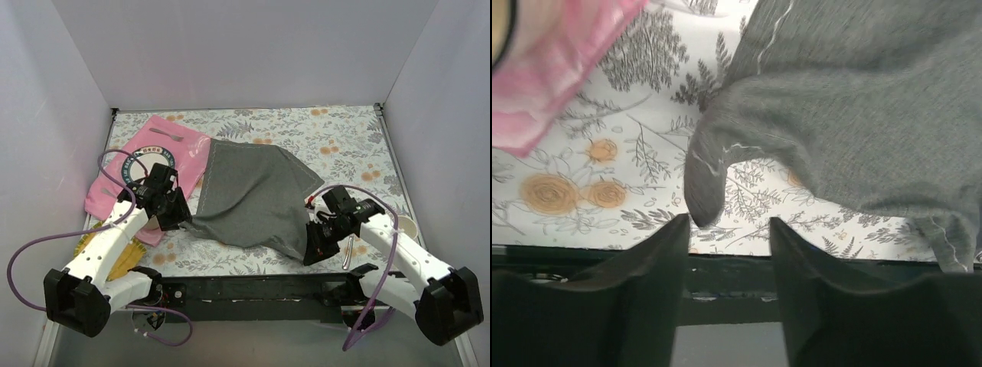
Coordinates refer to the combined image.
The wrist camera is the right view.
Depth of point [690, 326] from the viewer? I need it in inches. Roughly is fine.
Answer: Approximately 15 inches
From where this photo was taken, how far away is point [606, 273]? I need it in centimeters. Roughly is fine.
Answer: Approximately 8 centimeters
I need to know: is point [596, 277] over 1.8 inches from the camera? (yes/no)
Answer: Yes
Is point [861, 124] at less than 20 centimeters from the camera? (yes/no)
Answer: No
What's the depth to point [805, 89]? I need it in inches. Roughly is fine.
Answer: Approximately 9 inches
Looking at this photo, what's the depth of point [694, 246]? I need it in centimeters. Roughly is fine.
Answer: Approximately 30 centimeters
